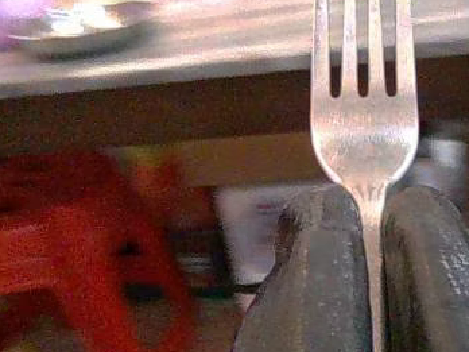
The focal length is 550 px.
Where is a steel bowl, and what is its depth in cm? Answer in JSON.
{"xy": [62, 39], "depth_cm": 55.0}
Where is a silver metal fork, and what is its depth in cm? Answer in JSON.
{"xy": [365, 136], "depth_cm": 11.6}
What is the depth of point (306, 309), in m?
0.063
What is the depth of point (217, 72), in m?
0.528
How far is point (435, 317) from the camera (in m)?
0.062
